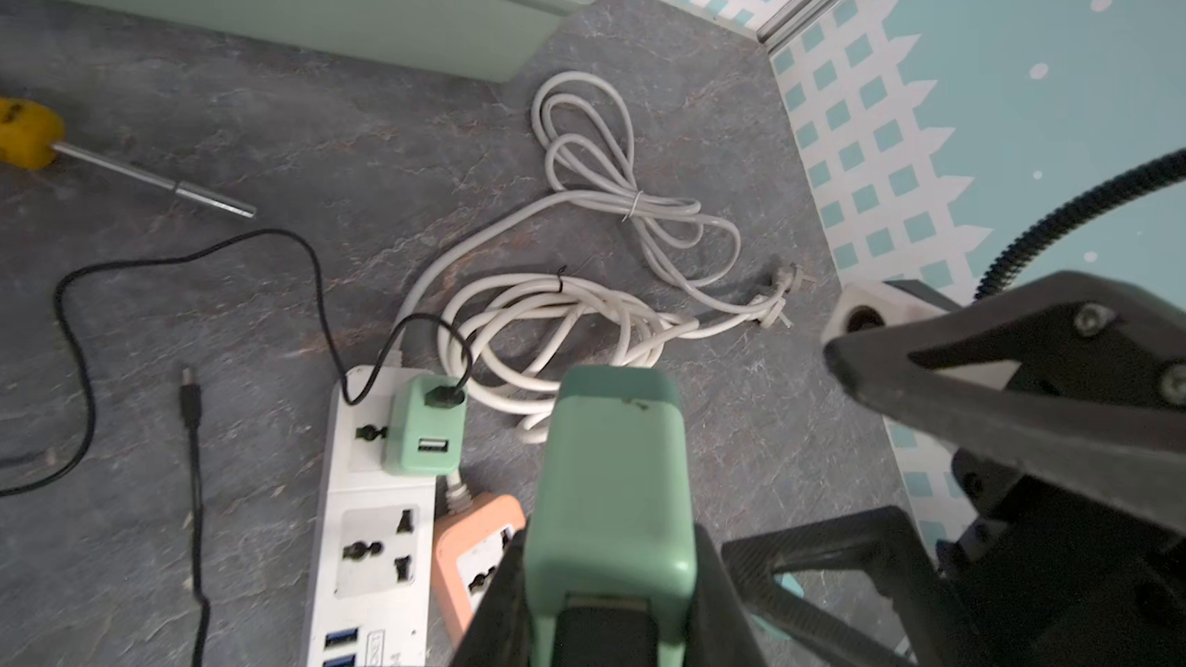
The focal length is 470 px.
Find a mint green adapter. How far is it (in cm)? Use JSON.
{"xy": [612, 520], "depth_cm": 7.1}
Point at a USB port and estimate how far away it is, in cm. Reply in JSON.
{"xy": [347, 636], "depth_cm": 20.3}
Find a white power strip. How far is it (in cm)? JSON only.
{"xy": [375, 508], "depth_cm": 22.2}
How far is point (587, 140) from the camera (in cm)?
38.5
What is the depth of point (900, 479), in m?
0.570
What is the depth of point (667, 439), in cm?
8.6
